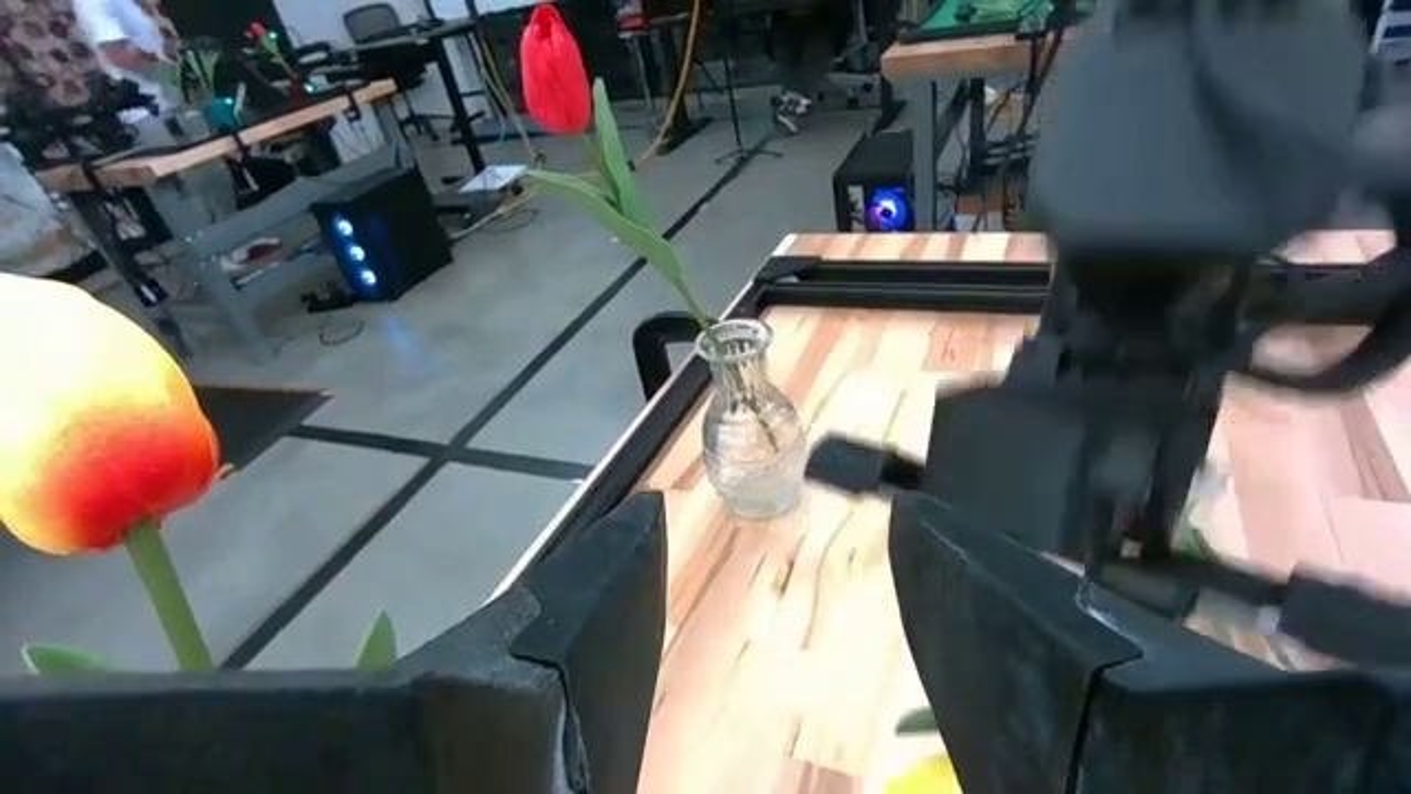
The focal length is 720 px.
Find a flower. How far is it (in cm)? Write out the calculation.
Position in the image: (552, 58)
Edge pixels: (521, 74), (582, 66)
Apparent size = sqrt((582 - 521)**2 + (74 - 66)**2) = 62 px
Actual size ~ 2.7 cm
Depth = focal length * actual size / apparent size = 720 * 2.7 / 62 = 31.4 cm
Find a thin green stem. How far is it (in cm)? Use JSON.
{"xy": [144, 541], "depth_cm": 11.8}
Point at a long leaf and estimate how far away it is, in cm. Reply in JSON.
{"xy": [609, 140], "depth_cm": 34.6}
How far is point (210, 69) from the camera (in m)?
2.95
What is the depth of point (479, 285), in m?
3.33
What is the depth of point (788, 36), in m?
4.28
